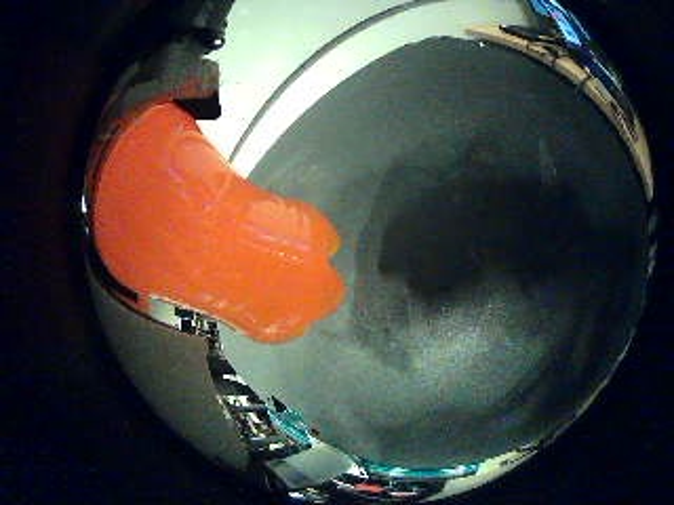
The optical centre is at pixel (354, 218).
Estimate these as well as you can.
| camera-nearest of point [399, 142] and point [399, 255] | point [399, 255] |
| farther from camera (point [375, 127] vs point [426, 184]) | point [375, 127] |
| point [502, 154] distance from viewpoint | 114 mm |
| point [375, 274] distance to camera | 139 mm |
